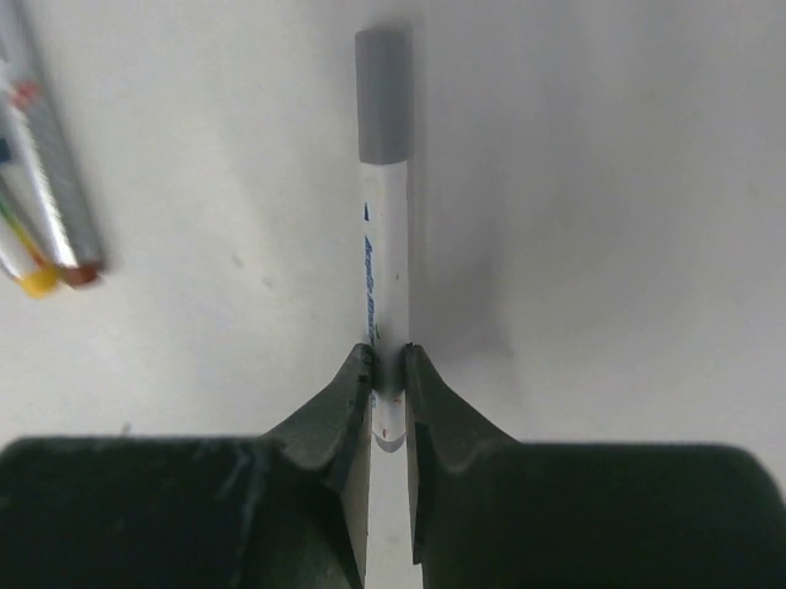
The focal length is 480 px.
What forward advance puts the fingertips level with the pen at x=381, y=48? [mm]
39 millimeters
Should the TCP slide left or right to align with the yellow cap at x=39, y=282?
Left
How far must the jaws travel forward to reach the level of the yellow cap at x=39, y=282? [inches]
0.3 inches
